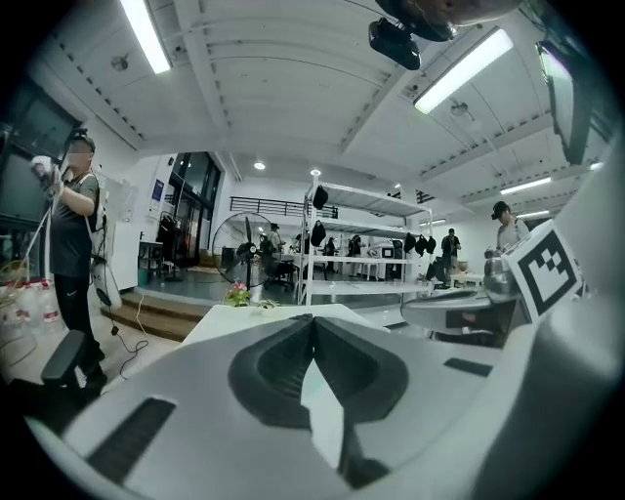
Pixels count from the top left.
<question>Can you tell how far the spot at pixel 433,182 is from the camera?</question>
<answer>approx. 9.0 feet</answer>
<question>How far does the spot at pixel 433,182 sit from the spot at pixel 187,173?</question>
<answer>approx. 22.8 feet</answer>
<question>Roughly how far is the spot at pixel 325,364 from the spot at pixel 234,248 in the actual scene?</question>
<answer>approx. 5.0 feet</answer>
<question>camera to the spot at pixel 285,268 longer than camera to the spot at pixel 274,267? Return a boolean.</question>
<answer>true</answer>
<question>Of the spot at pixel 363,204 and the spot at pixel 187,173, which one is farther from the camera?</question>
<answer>the spot at pixel 187,173</answer>
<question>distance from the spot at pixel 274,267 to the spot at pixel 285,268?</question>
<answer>approx. 4.1 feet</answer>
